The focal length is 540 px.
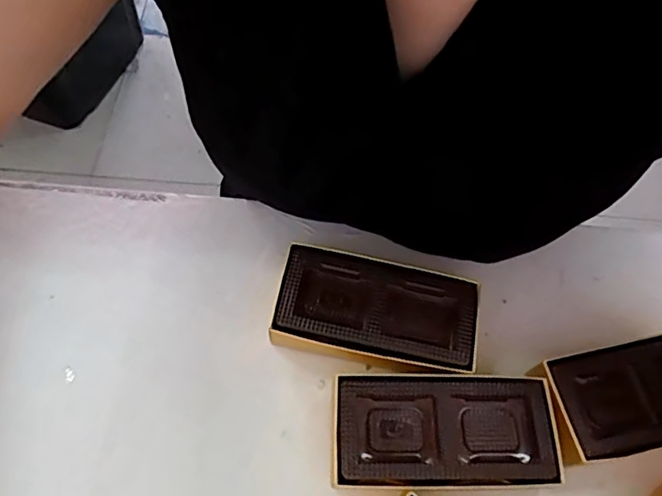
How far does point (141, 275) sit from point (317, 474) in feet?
0.539

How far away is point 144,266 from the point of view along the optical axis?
13.71 inches

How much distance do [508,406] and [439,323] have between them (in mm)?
56

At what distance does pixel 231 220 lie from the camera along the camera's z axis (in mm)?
363

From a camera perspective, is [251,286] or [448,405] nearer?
[448,405]

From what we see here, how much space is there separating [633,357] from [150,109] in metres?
1.253

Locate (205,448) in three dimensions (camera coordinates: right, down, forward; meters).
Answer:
(-0.069, 0.110, 0.296)

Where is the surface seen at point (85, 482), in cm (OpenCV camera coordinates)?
(-12.9, 12.3, 28.3)

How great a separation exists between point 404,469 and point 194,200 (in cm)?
21.7

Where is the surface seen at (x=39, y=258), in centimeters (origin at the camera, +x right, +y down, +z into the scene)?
(-18.7, 0.6, 34.5)

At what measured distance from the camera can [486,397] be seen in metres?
0.289

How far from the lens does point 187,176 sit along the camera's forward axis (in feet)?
4.516

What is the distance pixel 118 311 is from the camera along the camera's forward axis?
334mm

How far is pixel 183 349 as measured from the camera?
326mm

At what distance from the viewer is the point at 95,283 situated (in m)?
0.341

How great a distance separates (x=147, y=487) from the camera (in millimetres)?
284

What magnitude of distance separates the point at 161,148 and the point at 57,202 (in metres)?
1.030

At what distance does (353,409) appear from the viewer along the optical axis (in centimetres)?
27.9

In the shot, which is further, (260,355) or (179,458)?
(260,355)

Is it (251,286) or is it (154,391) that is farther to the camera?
(251,286)

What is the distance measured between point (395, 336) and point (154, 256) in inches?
6.49
